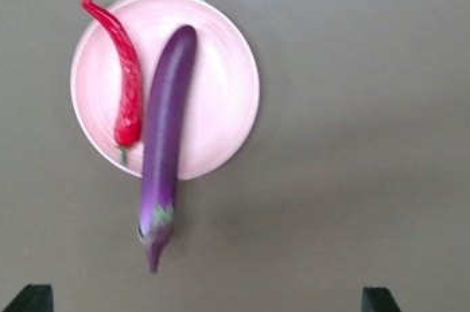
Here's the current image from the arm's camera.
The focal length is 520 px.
The side of the image the red chili pepper must move toward to reach the pale pink plate @ (225, 85) is the right.
Shifting the purple eggplant @ (171, 82) onto where the red chili pepper @ (128, 121) is means going, along the camera's axes, 4.8 cm to the left, 4.0 cm down and 1.6 cm forward.
